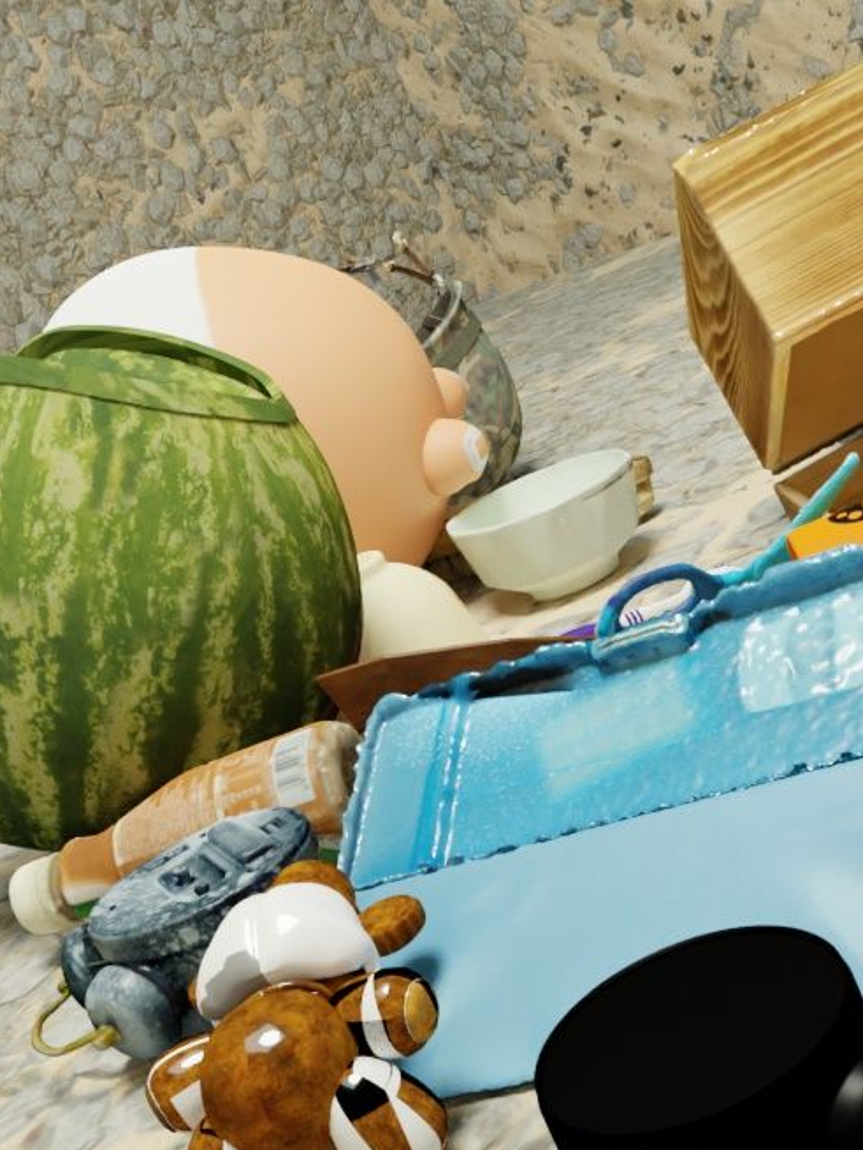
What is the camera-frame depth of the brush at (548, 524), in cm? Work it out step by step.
Opposite edges: (463, 558), (650, 465)
True size parallel to the image plane ≈ 13.8 cm
Apparent size = √((650 - 463)² + (558 - 465)²) = 209 px
Focal length ≈ 1610 px
Distance from the camera = focal length × true size / apparent size = 1610 × 13.8 / 209 = 106.3 cm
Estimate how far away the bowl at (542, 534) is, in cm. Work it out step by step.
Opposite edges: (457, 550), (636, 461)
True size parallel to the image plane ≈ 11.7 cm
Apparent size = √((636 - 457)² + (550 - 461)²) = 200 px
Distance from the camera = focal length × true size / apparent size = 1610 × 11.7 / 200 = 94.2 cm
